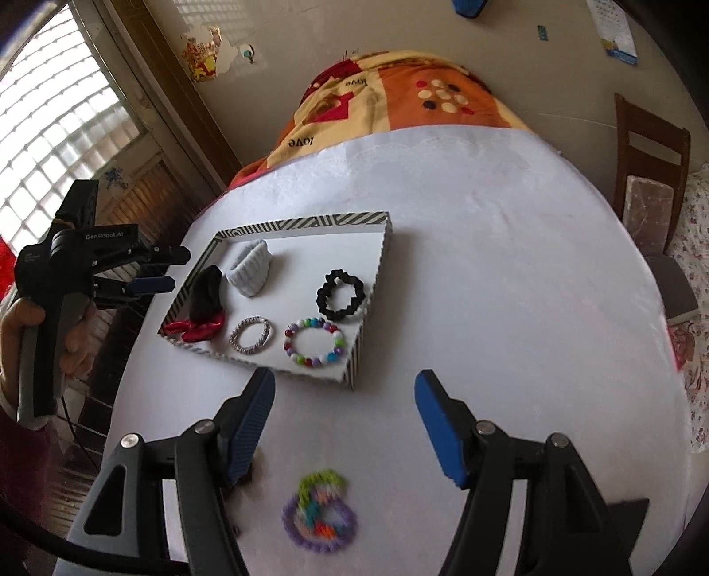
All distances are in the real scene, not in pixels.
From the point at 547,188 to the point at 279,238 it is 450 millimetres.
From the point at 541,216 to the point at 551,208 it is 29 millimetres.
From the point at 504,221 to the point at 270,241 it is 368 millimetres.
